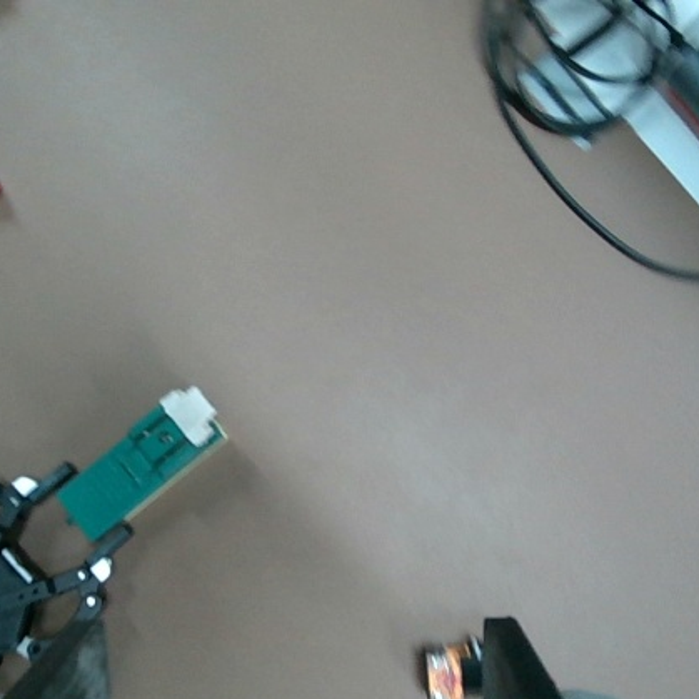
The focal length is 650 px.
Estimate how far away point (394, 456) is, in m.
0.489
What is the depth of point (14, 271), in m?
0.495
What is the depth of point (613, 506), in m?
0.488
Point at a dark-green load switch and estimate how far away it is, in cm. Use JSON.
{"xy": [165, 442], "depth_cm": 44.9}
